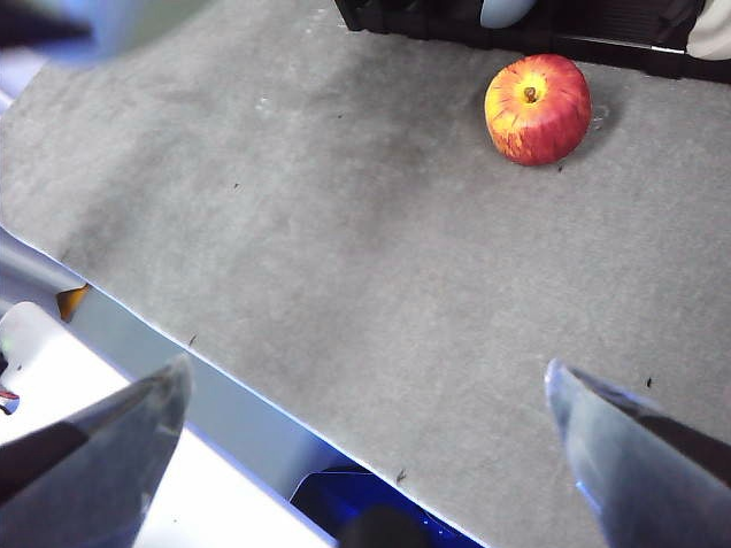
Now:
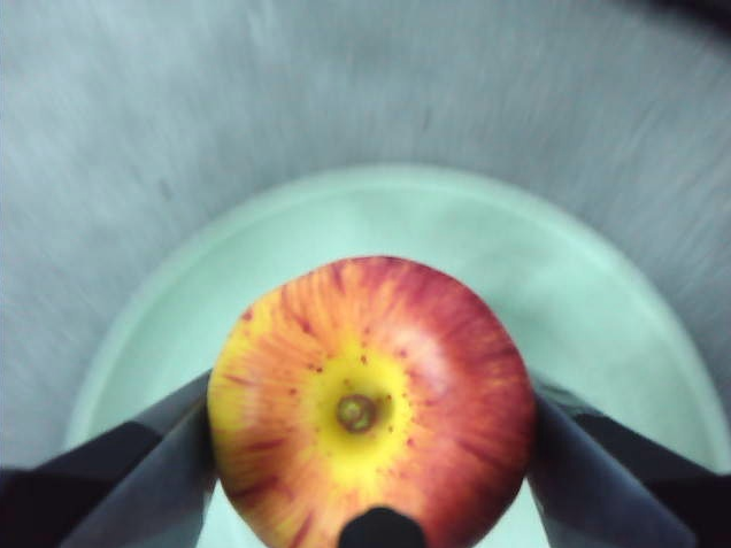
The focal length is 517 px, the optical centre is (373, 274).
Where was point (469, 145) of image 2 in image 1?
[360, 122]
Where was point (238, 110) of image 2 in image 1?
[260, 144]
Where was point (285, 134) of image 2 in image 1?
[282, 146]
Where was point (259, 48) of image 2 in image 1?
[264, 117]
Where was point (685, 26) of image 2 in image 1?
[442, 44]
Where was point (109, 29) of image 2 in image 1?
[195, 132]
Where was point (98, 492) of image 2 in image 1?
on the gripper
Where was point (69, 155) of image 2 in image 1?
[190, 188]
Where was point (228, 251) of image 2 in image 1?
[267, 197]
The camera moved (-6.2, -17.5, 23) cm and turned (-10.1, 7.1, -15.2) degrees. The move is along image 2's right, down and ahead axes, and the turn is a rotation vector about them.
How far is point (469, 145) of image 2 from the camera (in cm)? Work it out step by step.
Match in image 1: (360, 122)
Lens distortion: small
Without the rotation = (360, 122) rotated by (10.1, -7.1, 15.2) degrees = (349, 9)
Parallax in y = 9 - 145 = -136 px
Pixels from centre = 9 - 274 = -265 px
Depth = (focal length × move down - pixels from centre × move ahead) / parallax = (517 × (-17.5) - (-265) × 23) / (-136) = (-9047.5 - (-6095)) / (-136) = -2952.5 / (-136) = 21.7 cm
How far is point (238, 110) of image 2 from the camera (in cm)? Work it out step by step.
Match in image 1: (260, 144)
Lens distortion: small
Without the rotation = (260, 144) rotated by (10.1, -7.1, 15.2) degrees = (236, -1)
Parallax in y = -1 - 110 = -111 px
Pixels from centre = -1 - 274 = -275 px
Depth = (focal length × move down - pixels from centre × move ahead) / parallax = (517 × (-17.5) - (-275) × 23) / (-111) = (-9047.5 - (-6325)) / (-111) = -2722.5 / (-111) = 24.5 cm
